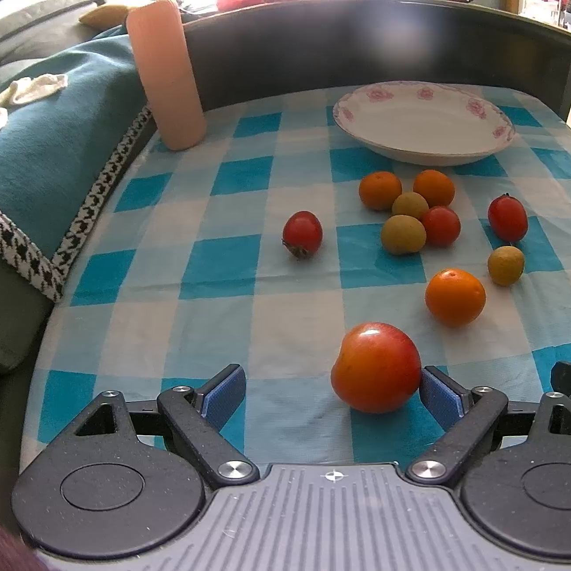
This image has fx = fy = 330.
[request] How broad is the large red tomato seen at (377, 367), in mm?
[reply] approx. 38 mm
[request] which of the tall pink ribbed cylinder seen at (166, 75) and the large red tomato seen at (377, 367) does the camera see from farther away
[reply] the tall pink ribbed cylinder
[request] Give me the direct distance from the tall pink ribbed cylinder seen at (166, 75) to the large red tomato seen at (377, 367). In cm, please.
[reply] approx. 34.9 cm
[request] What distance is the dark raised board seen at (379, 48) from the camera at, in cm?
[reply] approx. 33.9 cm
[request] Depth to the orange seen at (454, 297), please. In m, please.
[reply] approx. 0.170 m
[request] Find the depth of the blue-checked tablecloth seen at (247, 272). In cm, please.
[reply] approx. 22.1 cm
